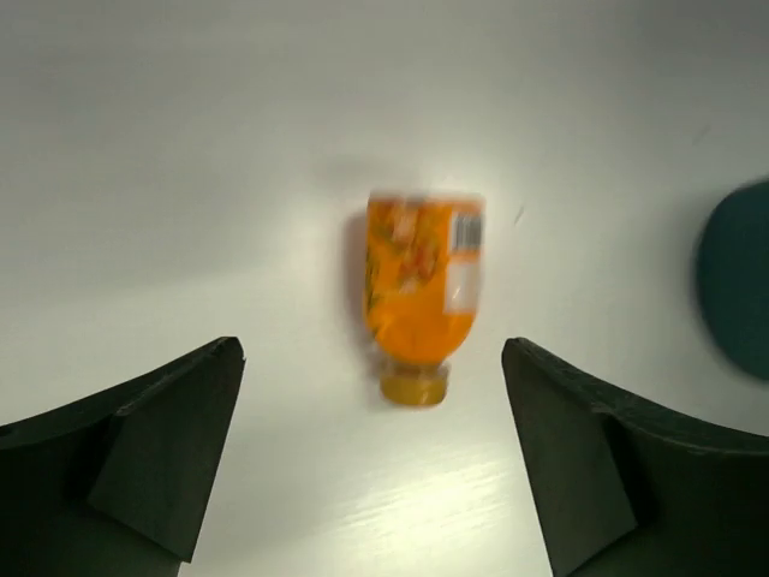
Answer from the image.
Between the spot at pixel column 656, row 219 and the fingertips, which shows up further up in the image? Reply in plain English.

In the image, the spot at pixel column 656, row 219 appears further up.

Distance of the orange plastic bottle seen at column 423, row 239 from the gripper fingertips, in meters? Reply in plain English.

Straight-line range from the fingertips to the orange plastic bottle seen at column 423, row 239: 0.088 m.

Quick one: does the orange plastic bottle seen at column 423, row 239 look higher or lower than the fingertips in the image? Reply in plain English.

In the image, the orange plastic bottle seen at column 423, row 239 appears higher than the fingertips.

